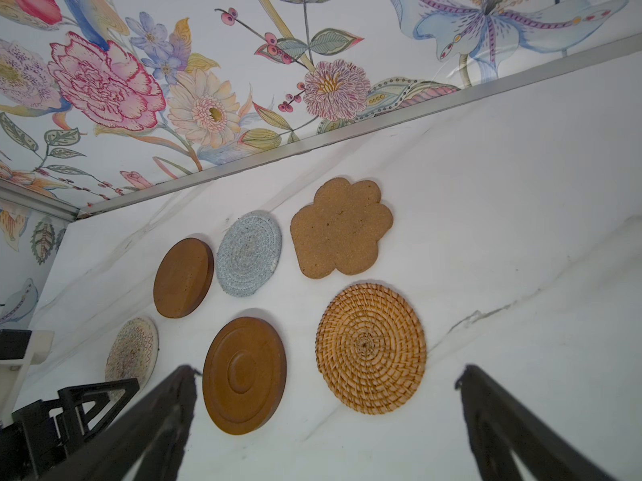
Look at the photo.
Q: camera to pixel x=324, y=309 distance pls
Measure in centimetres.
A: 29.4cm.
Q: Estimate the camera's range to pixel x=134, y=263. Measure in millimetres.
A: 473mm.
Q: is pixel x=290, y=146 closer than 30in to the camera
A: Yes.
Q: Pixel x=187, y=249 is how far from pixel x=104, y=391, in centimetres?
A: 17.7cm.
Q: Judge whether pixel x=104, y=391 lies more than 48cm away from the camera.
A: No.
